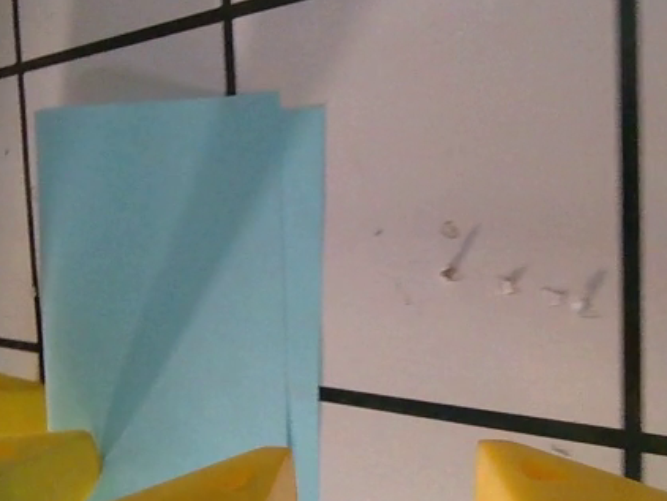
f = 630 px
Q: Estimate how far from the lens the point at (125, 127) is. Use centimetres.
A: 19.5 centimetres
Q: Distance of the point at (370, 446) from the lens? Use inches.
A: 6.0 inches
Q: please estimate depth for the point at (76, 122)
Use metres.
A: 0.208 metres
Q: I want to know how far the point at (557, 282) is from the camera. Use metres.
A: 0.124 metres
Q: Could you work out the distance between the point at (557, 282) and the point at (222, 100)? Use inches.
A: 4.0 inches
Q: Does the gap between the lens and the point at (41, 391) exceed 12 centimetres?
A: yes
